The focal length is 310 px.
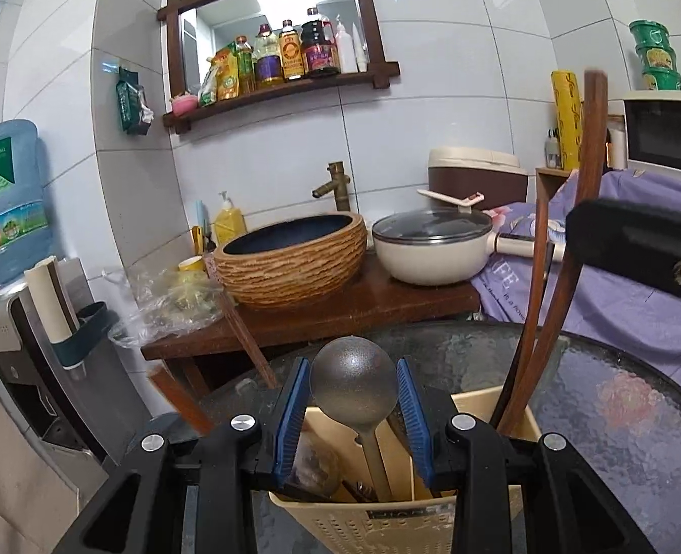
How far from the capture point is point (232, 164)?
93.0cm

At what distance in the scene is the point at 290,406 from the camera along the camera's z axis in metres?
0.088

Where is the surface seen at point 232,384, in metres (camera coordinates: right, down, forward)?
(-0.178, 0.175, 0.465)

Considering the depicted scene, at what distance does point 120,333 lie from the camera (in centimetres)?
59.6

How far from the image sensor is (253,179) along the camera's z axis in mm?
952

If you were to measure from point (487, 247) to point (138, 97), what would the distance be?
95.9 centimetres

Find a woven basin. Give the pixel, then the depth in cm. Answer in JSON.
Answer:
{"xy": [296, 263], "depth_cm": 60.3}

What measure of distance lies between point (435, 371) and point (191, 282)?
610 mm

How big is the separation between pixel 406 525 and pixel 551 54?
1.442 m

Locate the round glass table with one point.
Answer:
[634,425]

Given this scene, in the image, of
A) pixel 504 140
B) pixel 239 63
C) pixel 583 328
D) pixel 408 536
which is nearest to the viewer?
pixel 408 536

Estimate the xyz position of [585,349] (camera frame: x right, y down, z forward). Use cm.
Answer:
(37.3, 10.9, 35.6)

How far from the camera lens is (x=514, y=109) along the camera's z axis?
0.869m

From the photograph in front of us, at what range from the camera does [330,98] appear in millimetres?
867

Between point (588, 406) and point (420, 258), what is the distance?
1.353 ft

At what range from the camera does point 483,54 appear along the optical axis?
2.616ft

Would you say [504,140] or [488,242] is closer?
[488,242]

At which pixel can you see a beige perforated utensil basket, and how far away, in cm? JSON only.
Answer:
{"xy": [397, 526], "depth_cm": 12.2}

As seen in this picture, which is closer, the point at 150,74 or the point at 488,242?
the point at 488,242

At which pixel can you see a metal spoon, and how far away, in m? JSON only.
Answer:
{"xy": [354, 384], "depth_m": 0.114}

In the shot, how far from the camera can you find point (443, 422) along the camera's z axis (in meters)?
0.078

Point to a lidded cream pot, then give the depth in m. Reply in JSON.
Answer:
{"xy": [432, 253], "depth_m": 0.584}
